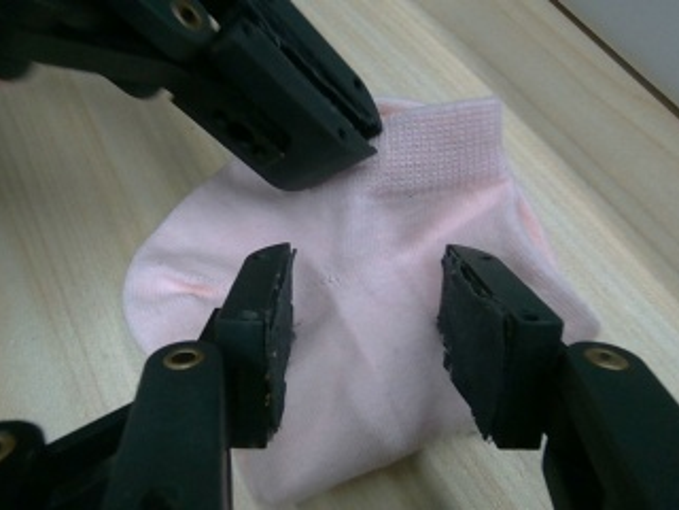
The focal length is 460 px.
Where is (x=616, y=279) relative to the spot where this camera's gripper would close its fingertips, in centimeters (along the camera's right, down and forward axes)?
(6.8, 0.0, 1.1)

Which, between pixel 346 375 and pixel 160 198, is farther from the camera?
pixel 160 198

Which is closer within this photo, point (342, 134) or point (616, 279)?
point (342, 134)

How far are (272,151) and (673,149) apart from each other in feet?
0.40

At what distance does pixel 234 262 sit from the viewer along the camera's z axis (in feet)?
0.36

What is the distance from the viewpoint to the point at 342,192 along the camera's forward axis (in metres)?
0.10

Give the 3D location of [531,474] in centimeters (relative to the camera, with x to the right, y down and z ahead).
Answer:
(4.4, 5.0, 10.6)

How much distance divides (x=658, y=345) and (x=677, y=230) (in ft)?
0.11

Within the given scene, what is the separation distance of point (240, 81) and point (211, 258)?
4.3 cm

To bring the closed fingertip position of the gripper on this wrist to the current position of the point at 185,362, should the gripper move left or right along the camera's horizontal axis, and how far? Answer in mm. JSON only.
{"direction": "left", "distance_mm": 28}

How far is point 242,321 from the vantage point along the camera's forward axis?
0.07 m

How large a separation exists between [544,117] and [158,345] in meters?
0.13

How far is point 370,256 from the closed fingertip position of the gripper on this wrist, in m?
0.01

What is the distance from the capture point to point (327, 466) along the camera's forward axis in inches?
3.84

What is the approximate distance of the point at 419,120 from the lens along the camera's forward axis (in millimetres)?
94

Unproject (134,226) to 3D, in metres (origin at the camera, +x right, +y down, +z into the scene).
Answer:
(-0.060, -0.008, 0.133)

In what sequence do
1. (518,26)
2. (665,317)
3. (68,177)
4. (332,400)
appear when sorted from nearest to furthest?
(332,400)
(665,317)
(68,177)
(518,26)

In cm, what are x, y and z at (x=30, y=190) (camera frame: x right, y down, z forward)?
(-9.5, -2.0, 13.9)

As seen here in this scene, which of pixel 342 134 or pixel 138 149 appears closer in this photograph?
pixel 342 134

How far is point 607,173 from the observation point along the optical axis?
137mm

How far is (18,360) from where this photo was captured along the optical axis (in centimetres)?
11.8

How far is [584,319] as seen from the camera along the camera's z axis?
102 millimetres

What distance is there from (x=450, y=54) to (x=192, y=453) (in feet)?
0.49

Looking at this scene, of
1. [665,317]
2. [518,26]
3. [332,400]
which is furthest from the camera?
[518,26]

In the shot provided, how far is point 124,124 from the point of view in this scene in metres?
0.15

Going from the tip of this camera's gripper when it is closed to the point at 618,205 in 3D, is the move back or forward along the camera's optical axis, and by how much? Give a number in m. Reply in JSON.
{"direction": "forward", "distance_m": 0.020}

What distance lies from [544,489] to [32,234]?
0.15m
